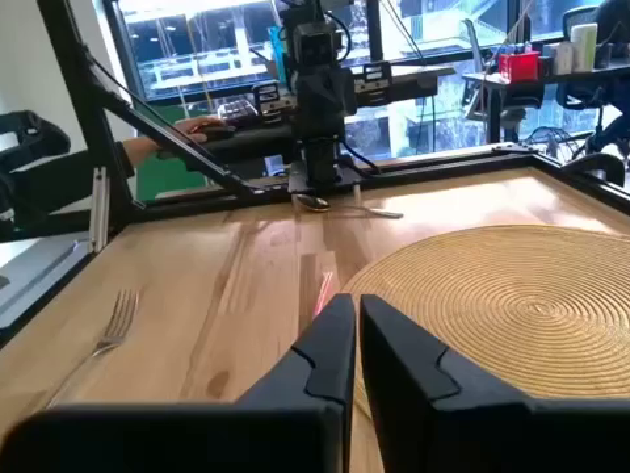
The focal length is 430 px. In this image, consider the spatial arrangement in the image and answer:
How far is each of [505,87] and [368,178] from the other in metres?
1.778

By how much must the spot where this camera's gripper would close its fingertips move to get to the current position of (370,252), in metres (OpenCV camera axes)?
(0.057, 0.001, 0.416)

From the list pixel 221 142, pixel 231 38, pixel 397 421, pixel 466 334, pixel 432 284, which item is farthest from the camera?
pixel 231 38

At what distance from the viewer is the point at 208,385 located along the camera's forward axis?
1.172ft

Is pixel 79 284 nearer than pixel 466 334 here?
No

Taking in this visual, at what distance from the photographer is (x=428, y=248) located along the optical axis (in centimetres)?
50.5

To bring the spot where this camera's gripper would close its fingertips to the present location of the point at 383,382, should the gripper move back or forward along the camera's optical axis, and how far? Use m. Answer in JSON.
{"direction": "back", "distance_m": 0.029}

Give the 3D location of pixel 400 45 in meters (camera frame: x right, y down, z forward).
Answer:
(0.676, -1.499, 3.341)

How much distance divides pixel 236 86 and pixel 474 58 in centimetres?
177.2

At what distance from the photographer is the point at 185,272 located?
553 mm

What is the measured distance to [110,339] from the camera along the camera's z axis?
17.03 inches

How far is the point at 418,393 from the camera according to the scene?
6.1 cm

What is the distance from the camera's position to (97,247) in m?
0.670

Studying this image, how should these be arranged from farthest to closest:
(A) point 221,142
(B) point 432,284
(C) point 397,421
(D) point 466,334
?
(A) point 221,142
(B) point 432,284
(D) point 466,334
(C) point 397,421

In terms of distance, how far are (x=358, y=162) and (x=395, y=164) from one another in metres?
0.075

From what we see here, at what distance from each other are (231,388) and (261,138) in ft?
2.423

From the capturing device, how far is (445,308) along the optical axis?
395 mm

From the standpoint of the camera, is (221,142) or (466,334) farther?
(221,142)

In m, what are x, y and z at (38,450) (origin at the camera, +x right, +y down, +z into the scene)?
(-0.024, 0.018, 0.036)

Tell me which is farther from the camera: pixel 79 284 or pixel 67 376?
pixel 79 284

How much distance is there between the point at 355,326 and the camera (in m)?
0.087

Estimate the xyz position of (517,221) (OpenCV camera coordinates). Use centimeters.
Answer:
(25.9, -1.9, 54.1)

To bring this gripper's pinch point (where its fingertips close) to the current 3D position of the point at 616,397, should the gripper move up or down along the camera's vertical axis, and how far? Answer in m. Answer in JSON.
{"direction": "down", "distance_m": 0.087}

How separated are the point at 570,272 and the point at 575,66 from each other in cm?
214.6

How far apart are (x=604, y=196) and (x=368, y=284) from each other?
0.358m

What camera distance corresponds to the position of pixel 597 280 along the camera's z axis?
0.398m

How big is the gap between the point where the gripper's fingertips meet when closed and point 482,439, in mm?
66
